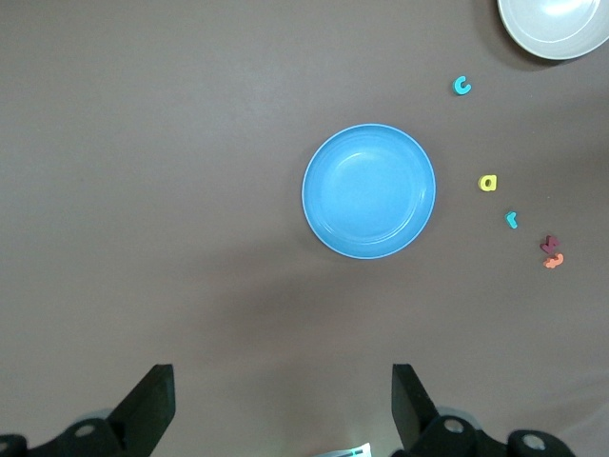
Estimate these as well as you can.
Q: How far does the hand have to reach forward to get level with the blue plate at 368,185? Measure in centimeters. A rough figure will do. Spell it out.
A: forty centimetres
Q: The blue plate at 368,185 is on the left or the right of the end effector?
A: right
Q: in my own camera frame should I move up or down so I'm pointing straight at the blue plate at 368,185
A: up
